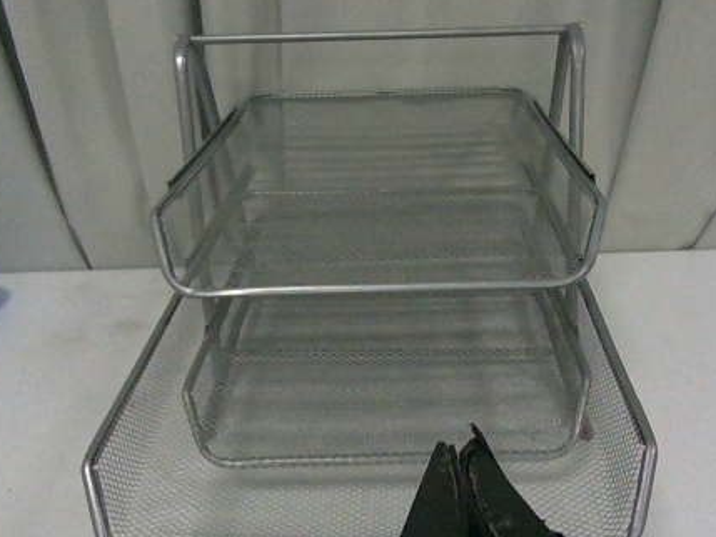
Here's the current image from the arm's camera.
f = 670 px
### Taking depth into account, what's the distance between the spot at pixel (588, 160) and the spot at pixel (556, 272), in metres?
approximately 0.33 metres

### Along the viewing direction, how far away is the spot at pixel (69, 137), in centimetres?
approximately 66 centimetres

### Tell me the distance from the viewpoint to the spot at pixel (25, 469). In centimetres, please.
approximately 48 centimetres

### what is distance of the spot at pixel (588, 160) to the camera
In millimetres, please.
approximately 677 millimetres

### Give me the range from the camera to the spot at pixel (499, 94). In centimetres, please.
approximately 65 centimetres

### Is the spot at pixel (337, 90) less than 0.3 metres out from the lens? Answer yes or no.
no

